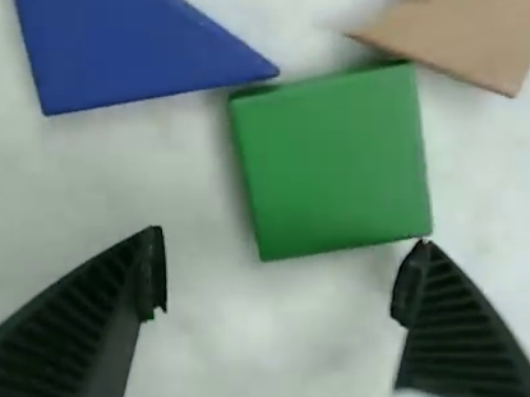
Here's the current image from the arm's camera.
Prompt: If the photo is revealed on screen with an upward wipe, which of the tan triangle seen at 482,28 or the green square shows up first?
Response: the green square

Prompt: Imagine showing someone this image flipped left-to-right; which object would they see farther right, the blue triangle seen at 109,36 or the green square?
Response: the blue triangle

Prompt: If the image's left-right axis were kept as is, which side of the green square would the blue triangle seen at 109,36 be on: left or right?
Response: left

